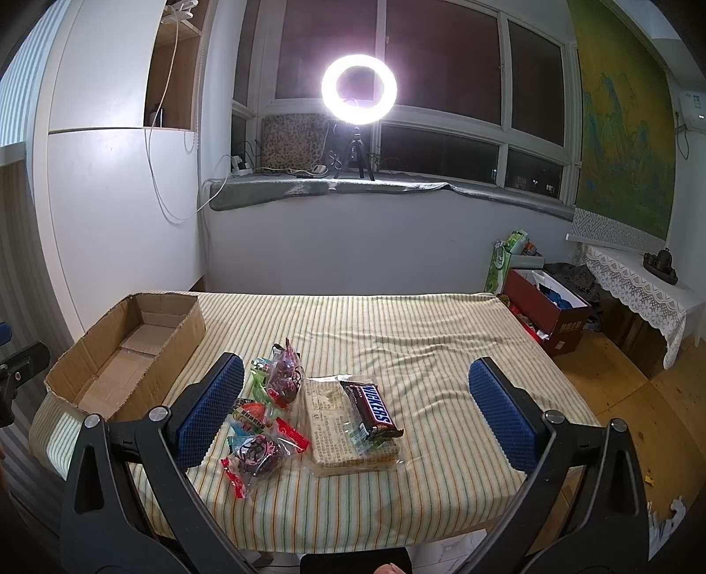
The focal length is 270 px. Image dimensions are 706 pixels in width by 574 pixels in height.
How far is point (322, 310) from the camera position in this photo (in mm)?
474

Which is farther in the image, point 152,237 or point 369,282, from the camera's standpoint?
point 369,282

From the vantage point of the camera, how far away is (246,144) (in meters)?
1.314

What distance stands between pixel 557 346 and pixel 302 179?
97.0cm

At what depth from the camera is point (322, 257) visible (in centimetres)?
91.3

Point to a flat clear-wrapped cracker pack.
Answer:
(349,442)

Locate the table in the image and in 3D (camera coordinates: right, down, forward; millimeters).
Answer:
(441, 345), at (134, 100, 393)

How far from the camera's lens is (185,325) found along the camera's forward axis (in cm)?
31.0

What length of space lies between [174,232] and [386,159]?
4.027ft

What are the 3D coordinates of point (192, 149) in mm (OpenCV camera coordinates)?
(-525, -422, 697)

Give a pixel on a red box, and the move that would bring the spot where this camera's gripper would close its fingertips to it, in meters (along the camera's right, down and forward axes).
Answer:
[547,314], offset (0.570, 0.065, 0.521)

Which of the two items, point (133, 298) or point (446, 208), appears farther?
point (446, 208)

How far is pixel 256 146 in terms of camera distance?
4.389 feet

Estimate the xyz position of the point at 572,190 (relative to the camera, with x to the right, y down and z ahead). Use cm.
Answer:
(170.3, -69.1, 152.1)

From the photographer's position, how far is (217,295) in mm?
497

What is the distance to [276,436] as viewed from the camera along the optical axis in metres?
0.211

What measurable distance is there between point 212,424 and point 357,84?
980 mm

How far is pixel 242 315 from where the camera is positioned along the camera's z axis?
0.439m

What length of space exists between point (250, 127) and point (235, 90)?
0.838 feet
